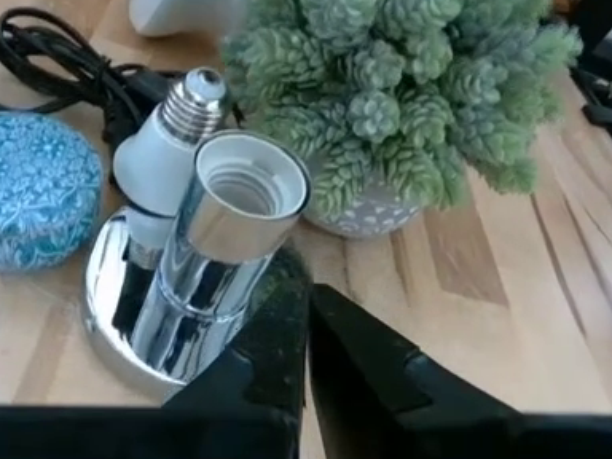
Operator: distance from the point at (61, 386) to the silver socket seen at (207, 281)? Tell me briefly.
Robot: Close to 69 mm.
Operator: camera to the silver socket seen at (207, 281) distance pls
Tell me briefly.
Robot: Approximately 161 mm.
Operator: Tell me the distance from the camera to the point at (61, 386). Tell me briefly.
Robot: Looks like 174 mm.
